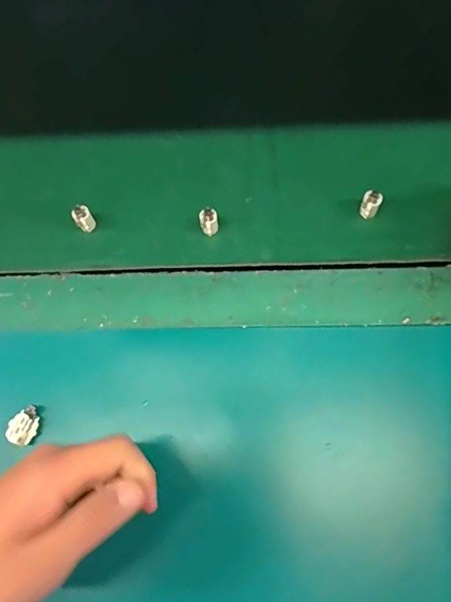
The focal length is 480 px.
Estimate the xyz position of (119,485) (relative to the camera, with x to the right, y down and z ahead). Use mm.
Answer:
(-56, 98, 252)

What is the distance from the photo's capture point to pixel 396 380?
0.37 metres

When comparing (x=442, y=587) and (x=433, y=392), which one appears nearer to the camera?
(x=442, y=587)

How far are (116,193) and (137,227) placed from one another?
0.117 ft

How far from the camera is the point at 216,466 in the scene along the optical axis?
36.6 centimetres

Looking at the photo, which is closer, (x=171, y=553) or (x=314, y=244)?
(x=171, y=553)

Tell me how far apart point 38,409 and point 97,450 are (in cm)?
12.4

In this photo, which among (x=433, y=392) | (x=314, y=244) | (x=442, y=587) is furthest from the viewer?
(x=314, y=244)

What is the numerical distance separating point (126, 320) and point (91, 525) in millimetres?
175

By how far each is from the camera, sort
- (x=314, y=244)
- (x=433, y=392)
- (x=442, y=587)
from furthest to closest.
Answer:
(x=314, y=244) → (x=433, y=392) → (x=442, y=587)

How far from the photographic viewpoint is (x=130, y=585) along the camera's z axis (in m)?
0.34

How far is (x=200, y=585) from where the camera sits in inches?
13.55

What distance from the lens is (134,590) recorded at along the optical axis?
1.110ft

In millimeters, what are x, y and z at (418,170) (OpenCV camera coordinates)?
(167, -113, 412)

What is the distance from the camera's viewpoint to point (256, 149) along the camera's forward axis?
429mm

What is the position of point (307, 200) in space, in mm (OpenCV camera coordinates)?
(72, -88, 417)

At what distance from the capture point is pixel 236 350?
37.7cm

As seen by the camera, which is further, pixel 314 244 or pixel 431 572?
pixel 314 244

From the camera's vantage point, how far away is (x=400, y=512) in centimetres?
34.7

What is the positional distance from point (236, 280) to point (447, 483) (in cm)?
21.9

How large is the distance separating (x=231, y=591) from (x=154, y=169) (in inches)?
13.32

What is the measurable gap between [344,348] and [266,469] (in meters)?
0.11

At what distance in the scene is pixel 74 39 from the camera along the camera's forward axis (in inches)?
24.61
